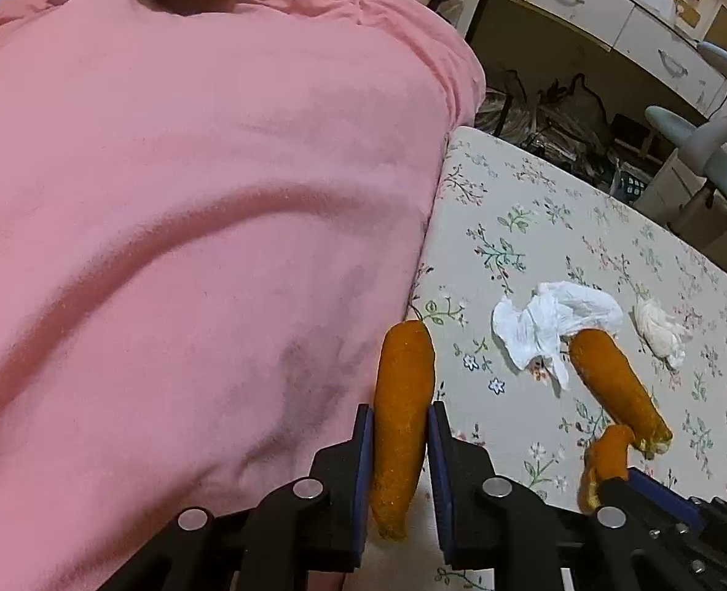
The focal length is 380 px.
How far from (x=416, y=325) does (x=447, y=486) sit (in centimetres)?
7.0

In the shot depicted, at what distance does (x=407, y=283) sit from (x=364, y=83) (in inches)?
6.74

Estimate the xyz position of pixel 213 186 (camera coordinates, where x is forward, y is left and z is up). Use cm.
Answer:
(12.6, 5.4, 3.9)

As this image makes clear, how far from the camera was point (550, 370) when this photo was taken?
0.19 m

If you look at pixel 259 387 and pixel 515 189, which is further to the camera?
pixel 515 189

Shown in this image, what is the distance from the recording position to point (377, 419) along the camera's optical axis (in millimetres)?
118

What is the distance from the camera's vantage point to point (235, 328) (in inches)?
4.49

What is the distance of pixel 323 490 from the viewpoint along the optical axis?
0.08 meters

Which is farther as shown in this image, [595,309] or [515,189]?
[515,189]

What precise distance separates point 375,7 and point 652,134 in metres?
1.51

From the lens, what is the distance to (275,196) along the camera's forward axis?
14.6 cm

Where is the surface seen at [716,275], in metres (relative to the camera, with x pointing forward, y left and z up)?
(0.339, -0.462, 0.037)

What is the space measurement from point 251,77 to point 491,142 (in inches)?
9.57

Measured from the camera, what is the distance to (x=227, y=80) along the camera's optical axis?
190mm

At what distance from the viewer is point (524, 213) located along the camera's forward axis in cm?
28.0

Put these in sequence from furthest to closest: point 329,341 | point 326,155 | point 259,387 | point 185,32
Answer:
point 185,32, point 326,155, point 329,341, point 259,387

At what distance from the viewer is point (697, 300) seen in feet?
0.95

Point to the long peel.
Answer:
(401, 412)
